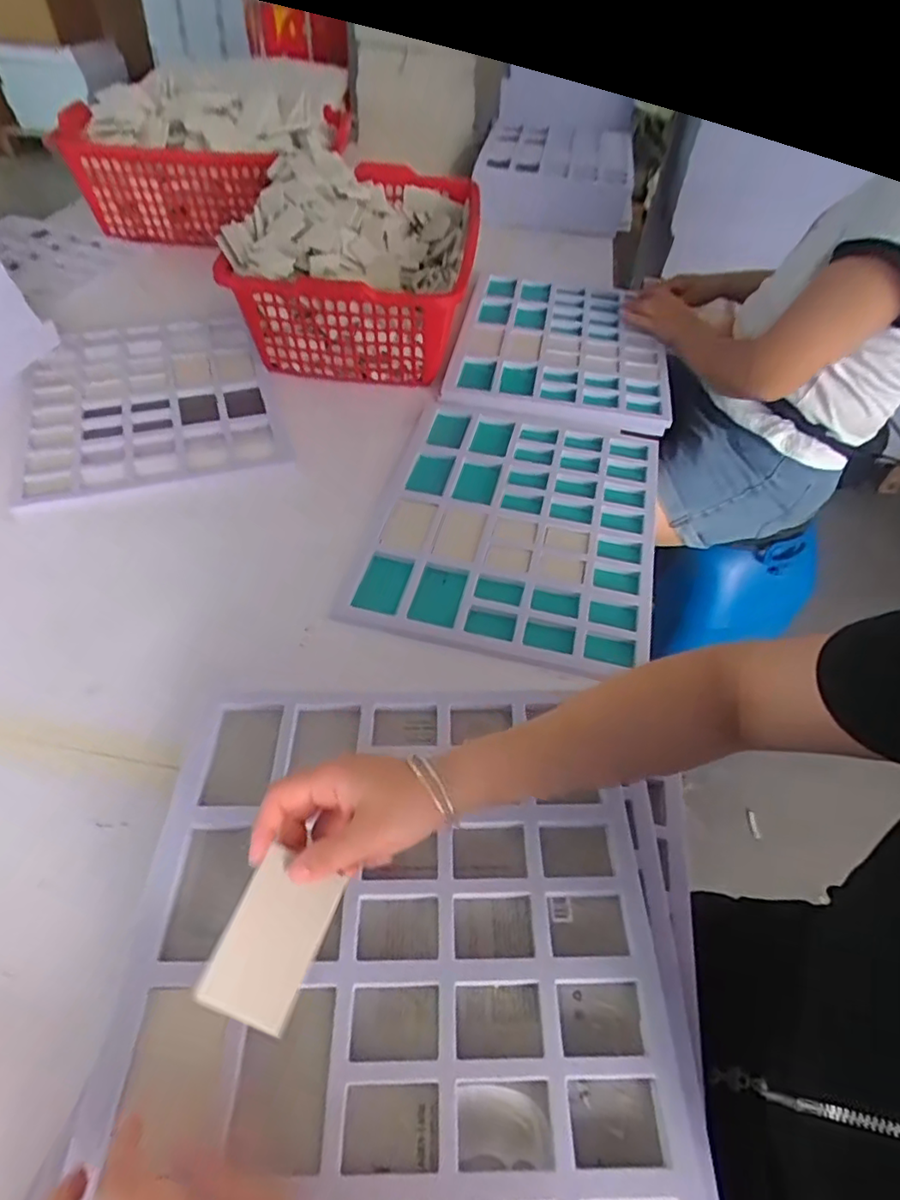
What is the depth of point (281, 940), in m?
0.364
